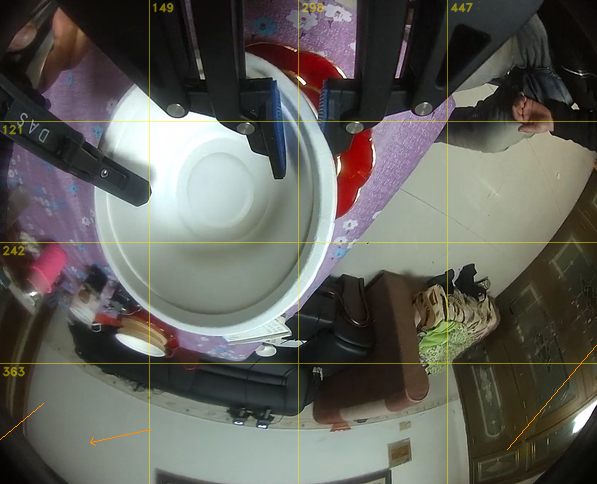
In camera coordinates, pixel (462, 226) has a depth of 1.209 meters.
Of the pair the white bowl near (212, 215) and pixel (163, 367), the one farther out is pixel (163, 367).
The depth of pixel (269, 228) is 0.130 meters.
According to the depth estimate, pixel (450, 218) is 1.173 meters from the camera.
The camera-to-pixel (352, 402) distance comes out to 1.050 meters.
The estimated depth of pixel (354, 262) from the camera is 1.382 meters.
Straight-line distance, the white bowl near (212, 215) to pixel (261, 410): 1.569 meters.
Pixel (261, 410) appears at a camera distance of 1.153 meters.
